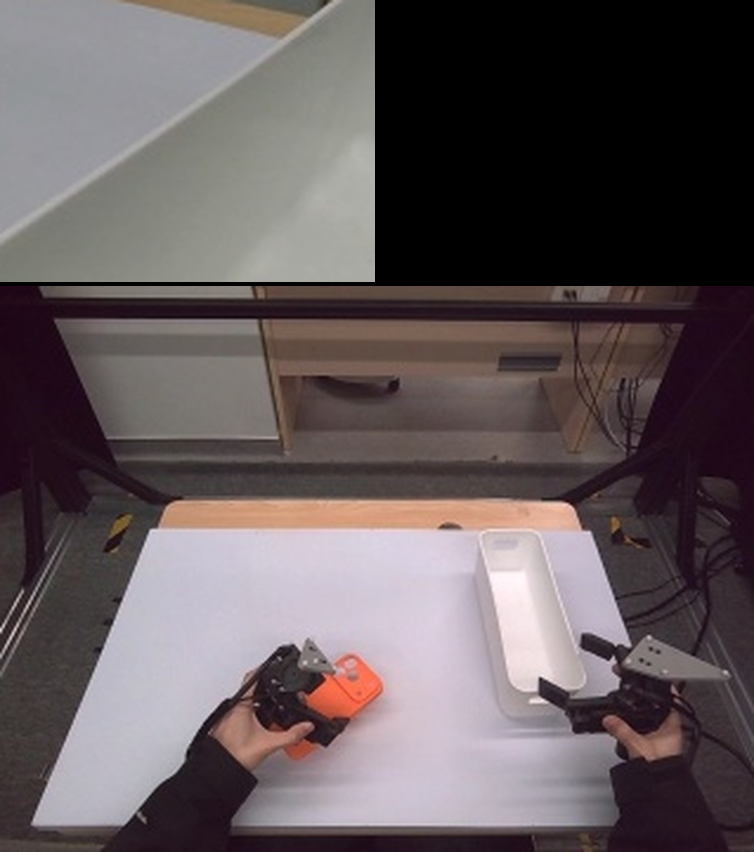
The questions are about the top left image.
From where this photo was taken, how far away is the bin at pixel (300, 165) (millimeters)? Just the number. 287
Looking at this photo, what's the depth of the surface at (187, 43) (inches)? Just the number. 18.7
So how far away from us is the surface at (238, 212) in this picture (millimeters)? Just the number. 244
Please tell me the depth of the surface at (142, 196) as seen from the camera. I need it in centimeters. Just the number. 18.3
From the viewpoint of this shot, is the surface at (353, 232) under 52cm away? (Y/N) Y
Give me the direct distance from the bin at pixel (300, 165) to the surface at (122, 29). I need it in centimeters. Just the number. 25.7
